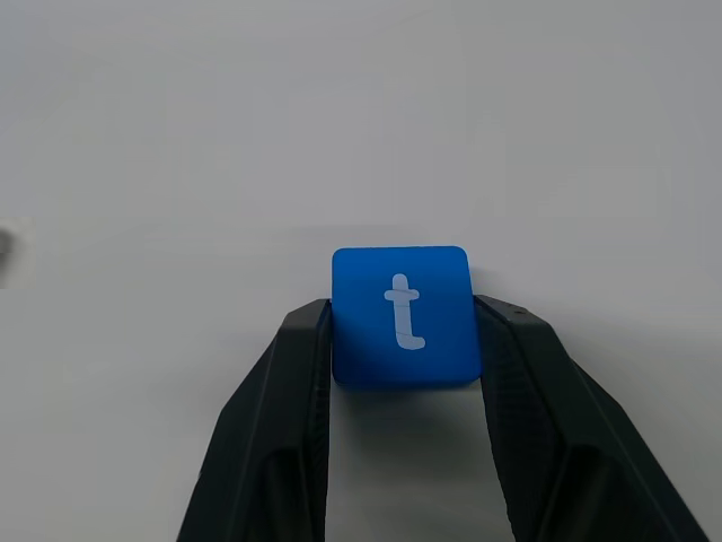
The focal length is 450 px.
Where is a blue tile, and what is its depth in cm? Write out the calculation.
Pixel: (402, 302)
Edge pixels: (404, 247), (407, 387)
Span in pixels = sqrt((407 - 404)**2 + (387 - 247)**2) = 140 px
Actual span ~ 3.1 cm
Distance = focal length * actual span / span in pixels = 450 * 3.1 / 140 = 10.0 cm
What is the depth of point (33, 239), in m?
0.125
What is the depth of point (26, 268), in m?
0.121
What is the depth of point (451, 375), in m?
0.090
